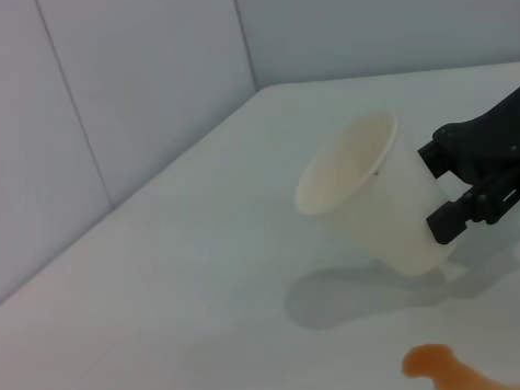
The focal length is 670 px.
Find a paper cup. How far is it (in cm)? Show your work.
Location: (369, 183)
Endpoints: (338, 229), (429, 172)
Apparent size = sqrt((429 - 338)^2 + (229 - 172)^2) = 107 px
Real size ≈ 6.3 cm
Depth = focal length * real size / apparent size = 670 * 6.3 / 107 = 39.4 cm
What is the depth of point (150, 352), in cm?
41.1
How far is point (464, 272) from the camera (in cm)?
43.8
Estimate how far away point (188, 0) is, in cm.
76.7
